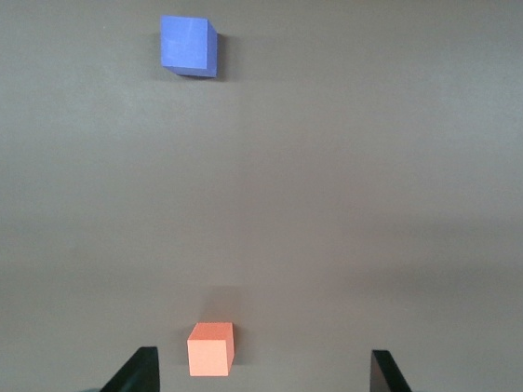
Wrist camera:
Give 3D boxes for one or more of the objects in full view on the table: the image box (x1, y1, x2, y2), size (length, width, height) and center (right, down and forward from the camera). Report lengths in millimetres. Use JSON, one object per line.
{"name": "blue cube", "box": [161, 16, 217, 77], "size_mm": [68, 65, 59], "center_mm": [-92, -196, 514]}
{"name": "orange cube", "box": [187, 322, 235, 376], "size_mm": [67, 67, 59], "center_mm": [-79, 245, 578]}

